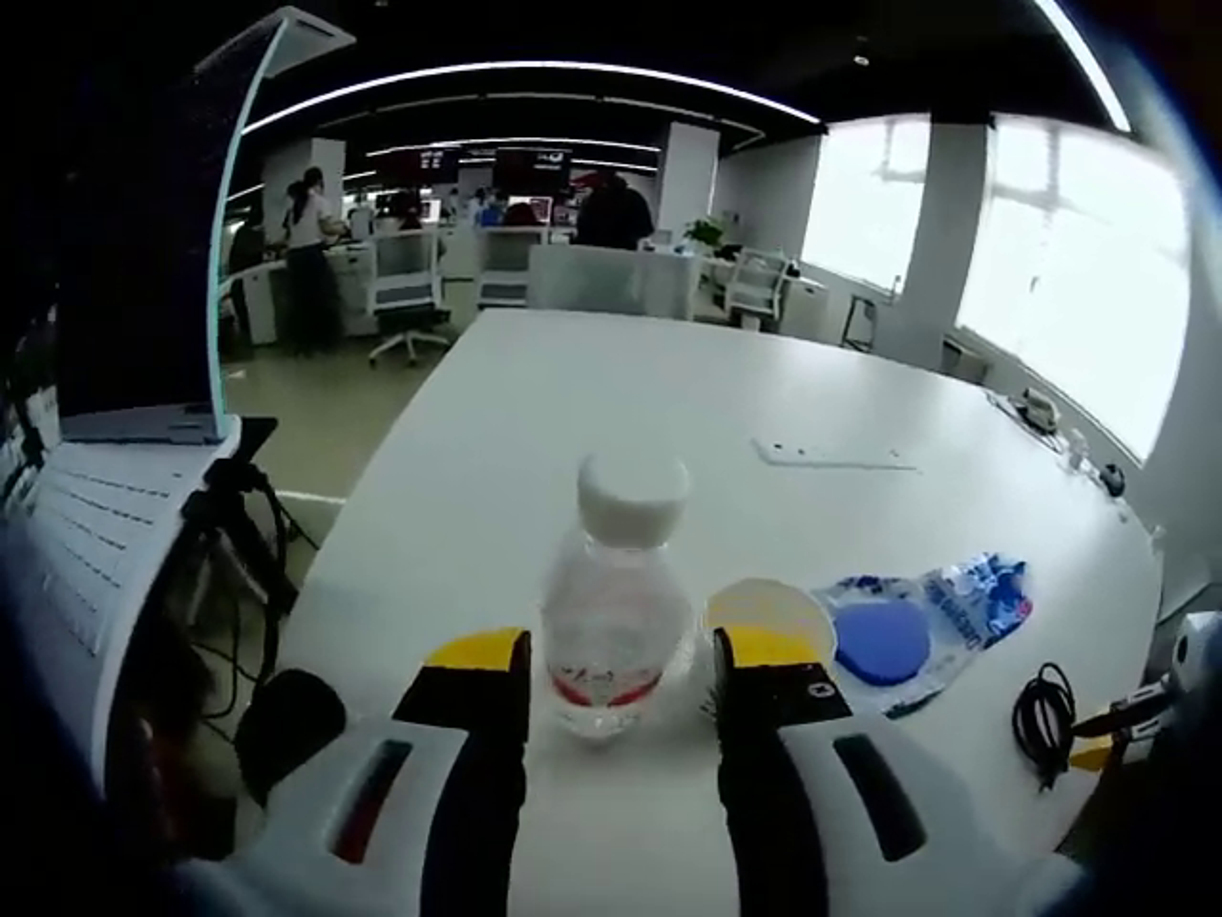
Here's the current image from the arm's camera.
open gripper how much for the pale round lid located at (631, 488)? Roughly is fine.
28mm
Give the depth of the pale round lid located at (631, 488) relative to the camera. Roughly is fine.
105mm
